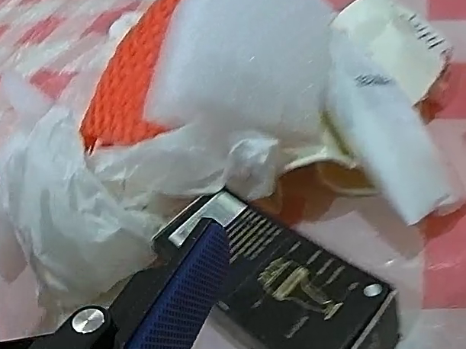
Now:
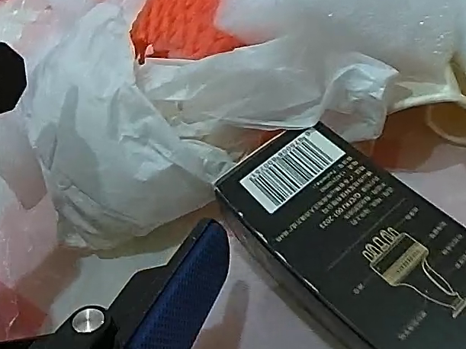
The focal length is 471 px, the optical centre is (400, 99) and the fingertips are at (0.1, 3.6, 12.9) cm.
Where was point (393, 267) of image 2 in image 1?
[281, 287]
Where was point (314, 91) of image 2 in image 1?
[220, 162]
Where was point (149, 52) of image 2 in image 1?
[98, 144]
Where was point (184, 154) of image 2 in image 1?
[128, 220]
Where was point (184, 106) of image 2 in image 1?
[126, 183]
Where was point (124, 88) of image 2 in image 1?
[78, 173]
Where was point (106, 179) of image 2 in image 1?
[72, 245]
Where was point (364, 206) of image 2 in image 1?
[259, 245]
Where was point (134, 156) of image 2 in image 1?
[91, 225]
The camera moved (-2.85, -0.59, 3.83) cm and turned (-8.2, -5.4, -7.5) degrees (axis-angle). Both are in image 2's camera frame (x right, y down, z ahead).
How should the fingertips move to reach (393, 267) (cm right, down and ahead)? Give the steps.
In image 1: (281, 287)
Lens distortion: too large to triangulate
Depth by eye ≈ 10.7 cm
Right of the camera ≈ -0.2 cm
Down from the camera ≈ 4.0 cm
Offset = (right, down, depth) − fingertips = (-0.2, 4.0, 10.7) − (0.1, 3.6, 12.9) = (-0.3, 0.4, -2.2) cm
Between the fingers? yes
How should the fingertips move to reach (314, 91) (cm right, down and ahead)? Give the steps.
In image 1: (220, 162)
Lens distortion: too large to triangulate
Depth by eye ≈ 13.0 cm
Right of the camera = (x − centre x) × depth ÷ focal length = (314 − 400) × 13.0 ÷ 471 = -2.4 cm
Down from the camera = (y − centre y) × depth ÷ focal length = (91 − 99) × 13.0 ÷ 471 = -0.2 cm
Offset = (right, down, depth) − fingertips = (-2.4, -0.2, 13.0) − (0.1, 3.6, 12.9) = (-2.5, -3.8, 0.1) cm
Between the fingers? no
